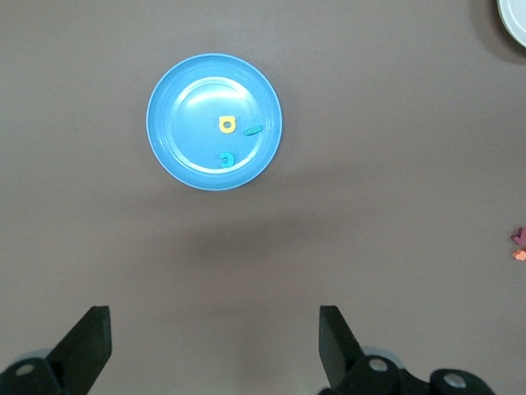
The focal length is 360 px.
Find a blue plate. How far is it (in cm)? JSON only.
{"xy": [188, 121], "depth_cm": 53.1}
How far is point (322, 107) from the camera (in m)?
0.534
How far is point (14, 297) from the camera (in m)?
0.592
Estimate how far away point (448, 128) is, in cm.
54.1
